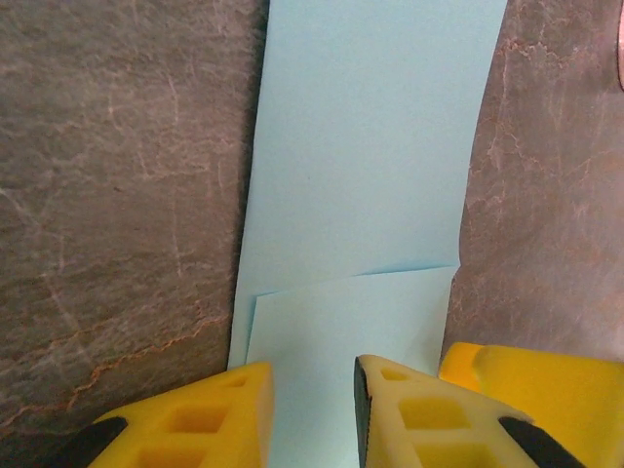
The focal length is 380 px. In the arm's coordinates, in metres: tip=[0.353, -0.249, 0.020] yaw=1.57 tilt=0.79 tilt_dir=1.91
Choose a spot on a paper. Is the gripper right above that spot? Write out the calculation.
Paper: at (310, 331)
Going straight down, the gripper lands at: (291, 364)
Error right in the image ≈ 0.006 m
Error up in the image ≈ 0.007 m
Image right, in the arm's axes = (cos(yaw), sin(yaw)) = (cos(1.57), sin(1.57)) = (0.001, 1.000)
Image up, in the arm's axes = (-sin(yaw), cos(yaw)) = (-1.000, 0.001)
Move = error right × image right + error up × image up = 0.006 × (0.001, 1.000) + 0.007 × (-1.000, 0.001) = (-0.007, 0.006) m
New position = tip + move = (0.353, -0.249) + (-0.007, 0.006) = (0.346, -0.243) m
Length of the move = √((-0.007)² + 0.006²) = 0.009 m
Lined up (within 0.02 m)? 0.009 < 0.02, so yes
